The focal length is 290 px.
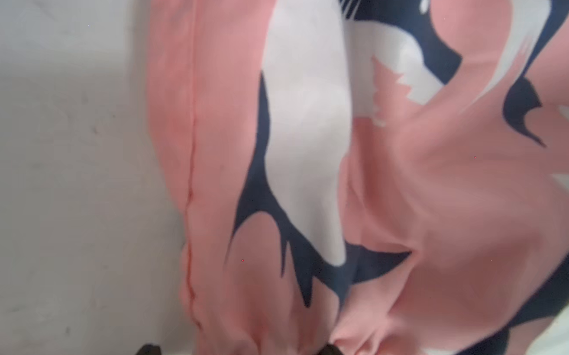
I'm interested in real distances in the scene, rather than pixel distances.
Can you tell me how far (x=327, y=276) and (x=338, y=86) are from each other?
56 mm

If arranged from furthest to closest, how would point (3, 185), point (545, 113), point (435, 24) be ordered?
point (545, 113) > point (435, 24) > point (3, 185)

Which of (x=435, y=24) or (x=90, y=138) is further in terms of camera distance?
(x=435, y=24)

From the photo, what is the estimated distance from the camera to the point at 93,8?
0.230 ft

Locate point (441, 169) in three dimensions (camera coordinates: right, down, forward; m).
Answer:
(0.058, -0.002, 0.119)

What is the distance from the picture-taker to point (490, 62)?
12.3 cm

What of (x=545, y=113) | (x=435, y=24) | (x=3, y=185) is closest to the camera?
(x=3, y=185)

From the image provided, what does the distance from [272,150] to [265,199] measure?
14mm

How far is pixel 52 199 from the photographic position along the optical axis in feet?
0.24

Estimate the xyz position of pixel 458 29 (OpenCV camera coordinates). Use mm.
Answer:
(60, -49, 115)

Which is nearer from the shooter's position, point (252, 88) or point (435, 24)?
point (252, 88)

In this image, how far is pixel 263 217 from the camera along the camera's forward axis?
0.09 m

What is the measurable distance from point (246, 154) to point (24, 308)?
0.08 metres

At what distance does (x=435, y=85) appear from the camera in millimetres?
113

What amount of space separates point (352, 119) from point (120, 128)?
0.07m

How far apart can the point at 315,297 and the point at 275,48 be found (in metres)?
0.07

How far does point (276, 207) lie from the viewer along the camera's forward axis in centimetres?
8.9

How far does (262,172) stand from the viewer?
0.285 ft

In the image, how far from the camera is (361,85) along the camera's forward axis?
102 mm

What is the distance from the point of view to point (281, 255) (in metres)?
0.09

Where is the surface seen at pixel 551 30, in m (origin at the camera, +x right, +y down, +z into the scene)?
(0.104, -0.054, 0.135)

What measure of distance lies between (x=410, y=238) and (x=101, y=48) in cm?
11.7

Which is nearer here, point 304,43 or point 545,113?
point 304,43
